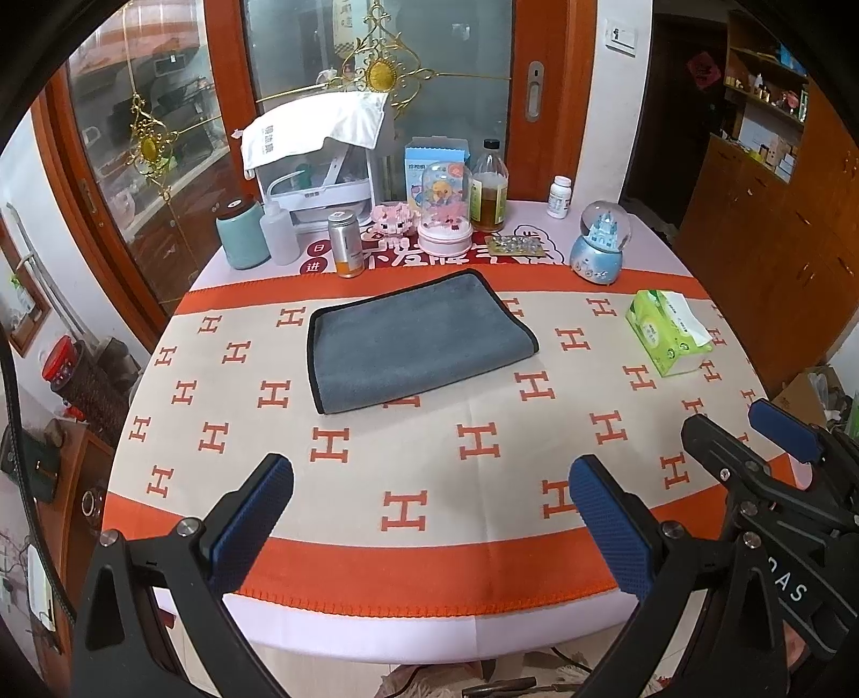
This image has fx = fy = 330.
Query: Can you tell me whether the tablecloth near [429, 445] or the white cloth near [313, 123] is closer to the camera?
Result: The tablecloth, I think.
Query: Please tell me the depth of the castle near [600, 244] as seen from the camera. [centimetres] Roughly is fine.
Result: 50 centimetres.
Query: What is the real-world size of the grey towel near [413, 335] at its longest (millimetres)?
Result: About 297 millimetres, I think.
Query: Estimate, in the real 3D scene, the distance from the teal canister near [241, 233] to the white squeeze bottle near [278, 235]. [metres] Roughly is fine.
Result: 0.08 metres
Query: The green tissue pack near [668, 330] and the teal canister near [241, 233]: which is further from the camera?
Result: The teal canister is the farther one.
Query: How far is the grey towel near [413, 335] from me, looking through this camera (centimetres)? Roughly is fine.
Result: The depth is 46 centimetres.
